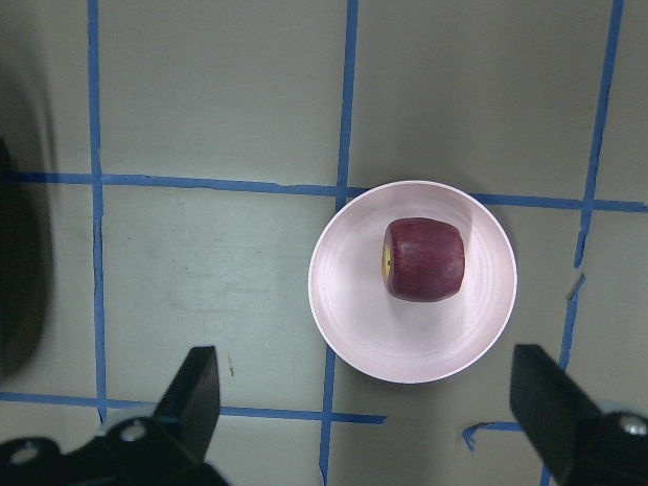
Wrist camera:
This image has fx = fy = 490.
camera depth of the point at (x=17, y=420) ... 52.1 centimeters
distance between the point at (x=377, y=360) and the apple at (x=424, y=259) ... 13.7 centimeters
